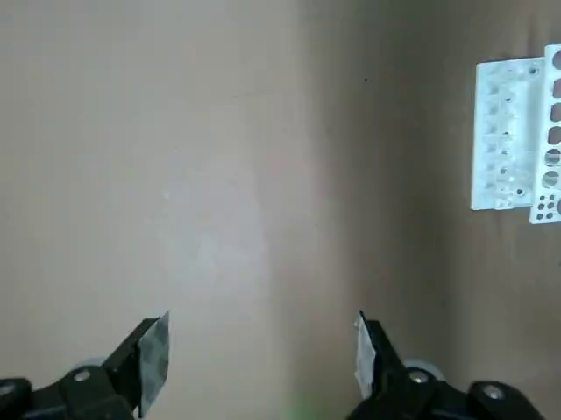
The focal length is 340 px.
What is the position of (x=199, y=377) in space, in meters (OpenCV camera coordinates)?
(-0.150, 0.297, 0.615)

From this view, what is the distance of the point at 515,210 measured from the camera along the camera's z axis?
0.545 m

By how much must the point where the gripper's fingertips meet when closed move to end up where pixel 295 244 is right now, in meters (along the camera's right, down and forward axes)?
(0.031, -0.002, 0.402)

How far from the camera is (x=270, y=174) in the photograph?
0.532 meters

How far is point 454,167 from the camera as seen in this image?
0.530m

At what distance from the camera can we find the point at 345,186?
53.7 cm

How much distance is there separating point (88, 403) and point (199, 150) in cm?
47.1

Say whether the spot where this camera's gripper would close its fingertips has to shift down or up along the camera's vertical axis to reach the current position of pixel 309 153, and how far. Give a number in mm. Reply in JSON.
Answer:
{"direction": "up", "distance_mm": 145}

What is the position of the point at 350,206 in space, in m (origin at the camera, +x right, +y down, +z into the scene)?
(0.109, -0.014, 0.544)

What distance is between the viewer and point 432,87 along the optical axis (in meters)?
0.503

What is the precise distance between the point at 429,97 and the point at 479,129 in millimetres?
90

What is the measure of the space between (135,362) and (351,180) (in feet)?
1.512

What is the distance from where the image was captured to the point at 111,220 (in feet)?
1.795

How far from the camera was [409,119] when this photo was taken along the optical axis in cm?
51.3

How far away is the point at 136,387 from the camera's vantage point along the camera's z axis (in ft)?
0.379

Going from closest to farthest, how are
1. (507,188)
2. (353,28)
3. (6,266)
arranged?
(353,28)
(507,188)
(6,266)

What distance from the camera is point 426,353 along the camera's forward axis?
60.5 centimetres

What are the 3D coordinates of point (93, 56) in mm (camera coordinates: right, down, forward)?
(-275, -231, 491)

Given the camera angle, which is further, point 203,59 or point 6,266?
point 6,266

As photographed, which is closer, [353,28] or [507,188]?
[353,28]

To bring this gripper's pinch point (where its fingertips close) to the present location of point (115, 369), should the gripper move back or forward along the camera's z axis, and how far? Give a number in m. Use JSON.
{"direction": "back", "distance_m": 0.050}

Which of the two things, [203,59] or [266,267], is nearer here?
[203,59]

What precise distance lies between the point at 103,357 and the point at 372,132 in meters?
0.603

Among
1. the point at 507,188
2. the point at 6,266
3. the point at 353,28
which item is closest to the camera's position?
the point at 353,28

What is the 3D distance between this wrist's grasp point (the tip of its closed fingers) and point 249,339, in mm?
476

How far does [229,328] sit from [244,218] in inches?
7.91

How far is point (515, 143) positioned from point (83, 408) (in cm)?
60.0
